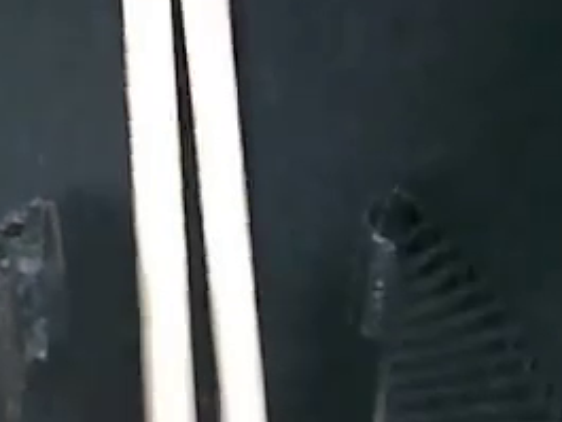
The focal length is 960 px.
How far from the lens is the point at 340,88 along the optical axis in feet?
0.431

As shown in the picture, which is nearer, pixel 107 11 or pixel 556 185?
pixel 107 11

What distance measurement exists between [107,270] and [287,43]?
39 mm

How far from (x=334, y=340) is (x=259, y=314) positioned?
0.47 inches

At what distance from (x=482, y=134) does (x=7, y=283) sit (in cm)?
6.9

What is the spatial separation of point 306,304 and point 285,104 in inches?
1.15

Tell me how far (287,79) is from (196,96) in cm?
1.3

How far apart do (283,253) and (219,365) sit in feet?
0.061

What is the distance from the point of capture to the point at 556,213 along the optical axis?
0.480 ft

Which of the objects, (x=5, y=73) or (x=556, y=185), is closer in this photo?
(x=5, y=73)

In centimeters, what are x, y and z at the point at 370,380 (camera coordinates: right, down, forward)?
(1.3, 2.4, 14.7)

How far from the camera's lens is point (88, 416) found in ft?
0.449

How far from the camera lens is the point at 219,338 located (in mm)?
138

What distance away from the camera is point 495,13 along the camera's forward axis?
0.134 metres

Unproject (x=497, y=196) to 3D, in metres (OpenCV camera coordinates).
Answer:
(0.030, -0.002, 0.143)

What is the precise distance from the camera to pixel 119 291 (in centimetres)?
13.2

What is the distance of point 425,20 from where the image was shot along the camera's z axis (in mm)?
132

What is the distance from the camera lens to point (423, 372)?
0.101m

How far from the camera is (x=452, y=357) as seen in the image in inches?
4.04

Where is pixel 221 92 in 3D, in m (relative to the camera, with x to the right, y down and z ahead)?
(-0.008, -0.016, 0.126)
